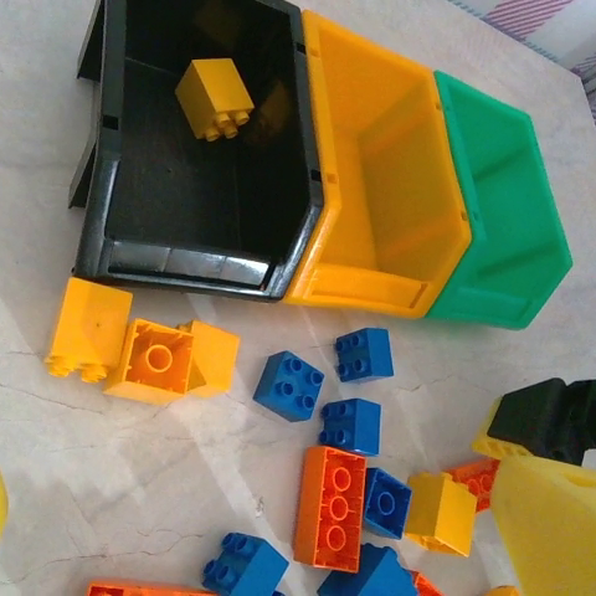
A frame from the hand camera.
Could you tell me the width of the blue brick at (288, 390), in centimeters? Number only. 4
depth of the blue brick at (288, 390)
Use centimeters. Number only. 29
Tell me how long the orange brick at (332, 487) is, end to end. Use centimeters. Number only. 6
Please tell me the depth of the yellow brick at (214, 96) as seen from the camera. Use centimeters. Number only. 31
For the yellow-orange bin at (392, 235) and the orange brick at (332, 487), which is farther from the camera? yellow-orange bin
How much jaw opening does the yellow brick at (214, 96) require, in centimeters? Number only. 4
